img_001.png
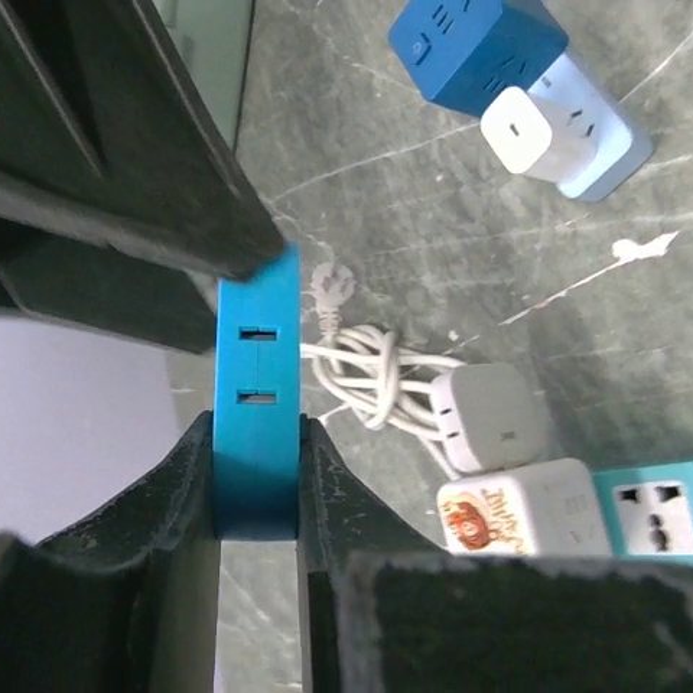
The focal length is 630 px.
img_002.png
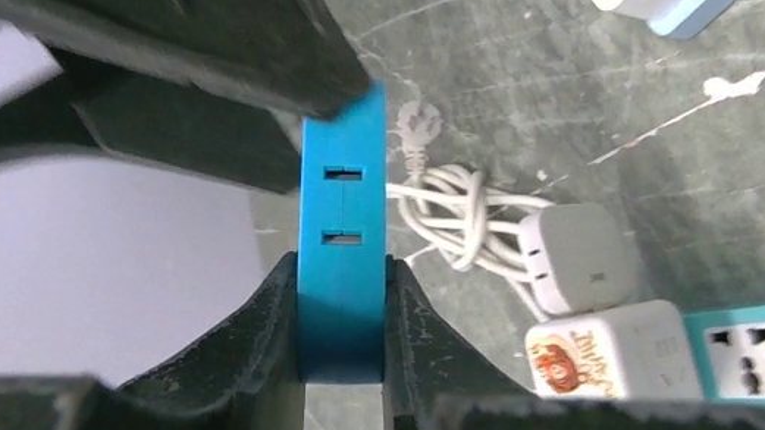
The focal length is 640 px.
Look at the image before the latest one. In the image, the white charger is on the right.
